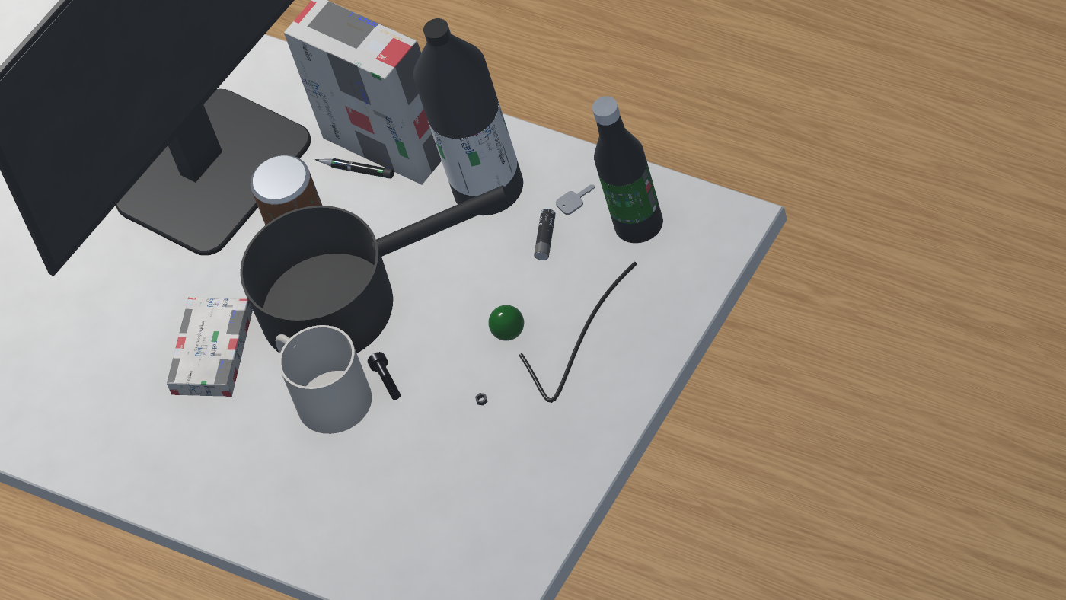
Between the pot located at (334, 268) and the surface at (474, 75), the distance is 0.33 metres.
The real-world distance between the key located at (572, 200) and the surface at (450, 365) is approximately 0.27 metres.
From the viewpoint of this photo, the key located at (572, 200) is 5.61 metres away.
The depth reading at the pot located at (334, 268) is 5.62 metres.
